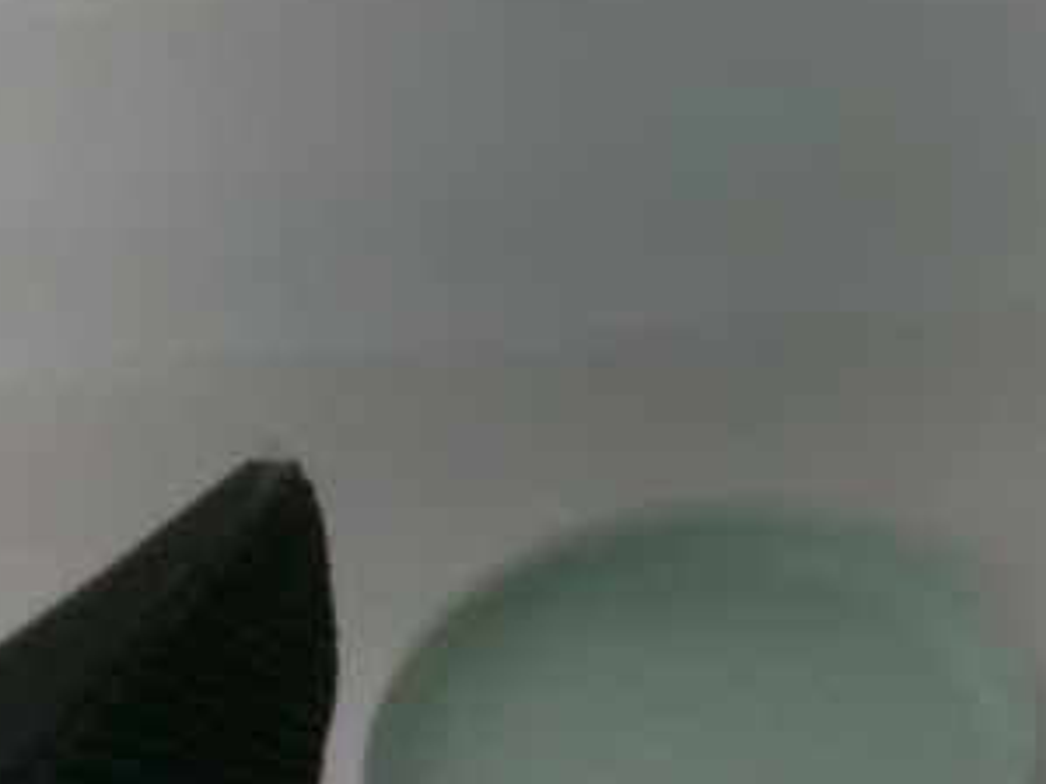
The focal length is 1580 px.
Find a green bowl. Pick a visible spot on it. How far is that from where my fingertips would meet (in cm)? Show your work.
Where the fingertips would meet: at (802, 592), depth ≈ 11.9 cm
Green bowl: at (701, 649), depth ≈ 50.7 cm
Forward = object depth - fingertip depth = 50.7 - 11.9 = 38.8 cm
Right of the fingertips ≈ -0.8 cm
Down from the fingertips ≈ 12.3 cm
Distance = sqrt(forward^2 + right^2 + down^2) = sqrt(38.8^2 + (-0.8)^2 + 12.3^2) = 40.7 cm
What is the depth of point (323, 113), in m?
0.642
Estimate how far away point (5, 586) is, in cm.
57.5
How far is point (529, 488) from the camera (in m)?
0.603
